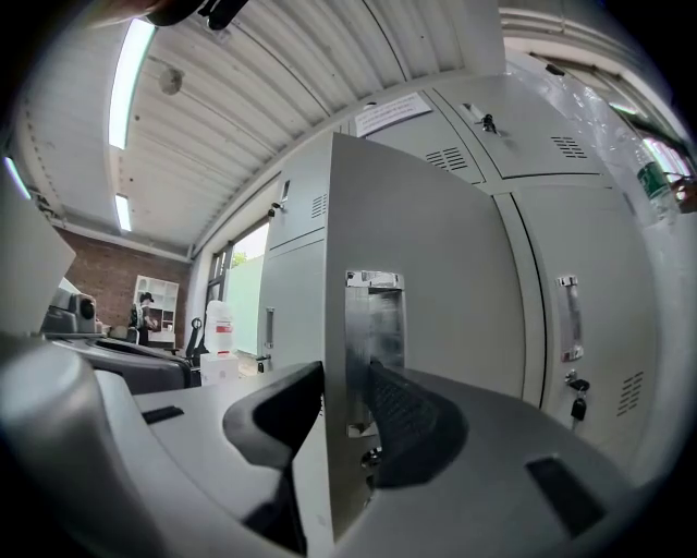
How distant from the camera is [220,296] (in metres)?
2.301

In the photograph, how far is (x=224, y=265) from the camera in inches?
96.12

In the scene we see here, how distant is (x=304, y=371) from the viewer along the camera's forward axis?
0.087 meters

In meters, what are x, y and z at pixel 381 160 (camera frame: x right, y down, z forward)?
(0.031, -0.112, 0.134)

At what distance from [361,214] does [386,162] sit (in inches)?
2.67

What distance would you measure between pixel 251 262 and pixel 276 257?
1.904 metres

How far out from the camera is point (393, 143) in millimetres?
311

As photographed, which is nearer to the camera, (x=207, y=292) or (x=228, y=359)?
(x=228, y=359)

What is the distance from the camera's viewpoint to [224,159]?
1345mm

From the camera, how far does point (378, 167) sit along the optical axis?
13.2cm

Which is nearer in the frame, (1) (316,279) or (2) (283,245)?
(1) (316,279)

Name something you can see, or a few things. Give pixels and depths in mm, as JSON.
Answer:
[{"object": "locker door", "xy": [426, 271], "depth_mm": 122}, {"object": "metal handle plate", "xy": [376, 328], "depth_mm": 109}]

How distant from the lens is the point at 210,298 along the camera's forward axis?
107.61 inches

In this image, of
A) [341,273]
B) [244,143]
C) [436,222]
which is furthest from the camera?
[244,143]

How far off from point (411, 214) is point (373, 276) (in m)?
0.065

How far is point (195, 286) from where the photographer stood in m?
2.572

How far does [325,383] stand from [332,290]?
2.35 inches

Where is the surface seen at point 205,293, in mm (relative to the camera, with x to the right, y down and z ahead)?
(-2912, 284, 2711)
